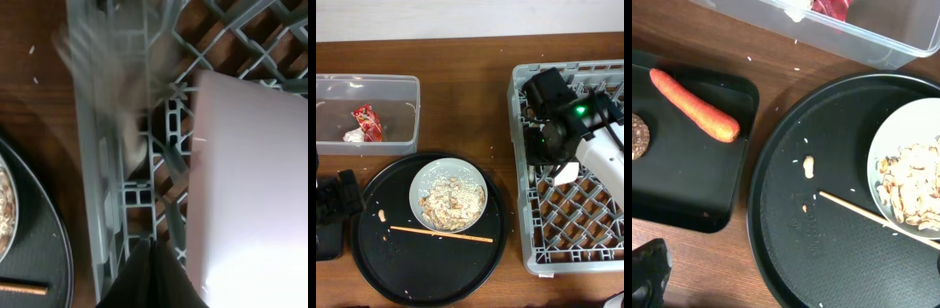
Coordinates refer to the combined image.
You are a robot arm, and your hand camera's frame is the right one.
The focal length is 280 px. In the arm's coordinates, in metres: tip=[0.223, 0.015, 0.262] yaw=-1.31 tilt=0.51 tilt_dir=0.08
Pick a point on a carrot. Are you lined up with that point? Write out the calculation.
Carrot: pixel (694, 104)
Spot straight below the gripper: (785, 188)
Error right in the image ≈ -0.110 m
Error up in the image ≈ 0.102 m
Image right, in the arm's axes = (cos(yaw), sin(yaw)) = (cos(-1.31), sin(-1.31)) = (0.258, -0.966)
Image up, in the arm's axes = (-sin(yaw), cos(yaw)) = (0.966, 0.258)
Move = error right · image right + error up · image up = -0.110 · (0.258, -0.966) + 0.102 · (0.966, 0.258) = (0.070, 0.133) m
Target = tip + move = (0.223, 0.015) + (0.070, 0.133) = (0.293, 0.148) m
Distance to move = √(0.070² + 0.133²) = 0.150 m
Lined up (within 0.02 m)? 0.150 ≥ 0.02, so no
